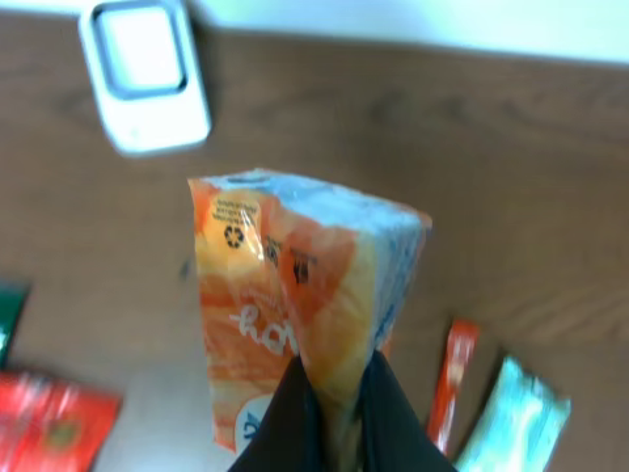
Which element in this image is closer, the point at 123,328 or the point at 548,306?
the point at 123,328

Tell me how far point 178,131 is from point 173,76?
0.051 metres

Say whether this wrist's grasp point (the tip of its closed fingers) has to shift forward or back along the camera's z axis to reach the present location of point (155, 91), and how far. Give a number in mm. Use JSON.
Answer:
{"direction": "forward", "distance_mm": 299}

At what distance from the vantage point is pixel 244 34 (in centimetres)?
48.6

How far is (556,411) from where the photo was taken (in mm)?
437

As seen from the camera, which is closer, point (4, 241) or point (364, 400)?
point (364, 400)

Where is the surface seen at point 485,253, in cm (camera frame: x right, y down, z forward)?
(19.4, 2.0, 47.4)

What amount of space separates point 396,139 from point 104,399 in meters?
0.399

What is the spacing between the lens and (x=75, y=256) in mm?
418

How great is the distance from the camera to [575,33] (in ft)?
1.661

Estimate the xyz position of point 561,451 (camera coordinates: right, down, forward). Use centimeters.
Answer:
(26.5, 23.1, 44.4)

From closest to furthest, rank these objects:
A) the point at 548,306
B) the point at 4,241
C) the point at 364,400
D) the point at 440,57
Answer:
the point at 364,400
the point at 4,241
the point at 548,306
the point at 440,57

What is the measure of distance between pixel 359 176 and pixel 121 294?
27.2cm

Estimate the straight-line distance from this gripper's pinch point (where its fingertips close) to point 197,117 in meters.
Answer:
0.366

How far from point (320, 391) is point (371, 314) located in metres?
0.018

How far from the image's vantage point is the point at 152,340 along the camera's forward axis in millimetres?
413

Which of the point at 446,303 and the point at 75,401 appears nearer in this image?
the point at 75,401

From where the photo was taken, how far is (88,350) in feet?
1.325

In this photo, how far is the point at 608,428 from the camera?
0.455 m

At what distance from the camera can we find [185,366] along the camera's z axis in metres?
0.412

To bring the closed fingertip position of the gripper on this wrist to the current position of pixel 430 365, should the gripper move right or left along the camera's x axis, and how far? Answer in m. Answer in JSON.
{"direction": "right", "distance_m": 0.119}

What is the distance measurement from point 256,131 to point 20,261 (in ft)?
0.861

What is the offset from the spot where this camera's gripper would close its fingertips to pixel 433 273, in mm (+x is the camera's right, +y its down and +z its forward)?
(127, 6, 366)

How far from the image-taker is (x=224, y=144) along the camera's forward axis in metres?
0.458

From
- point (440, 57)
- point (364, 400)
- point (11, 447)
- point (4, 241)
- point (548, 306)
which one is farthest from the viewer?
point (440, 57)

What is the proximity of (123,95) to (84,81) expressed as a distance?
0.098m

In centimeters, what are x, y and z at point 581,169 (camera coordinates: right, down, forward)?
(33.0, -8.2, 51.1)
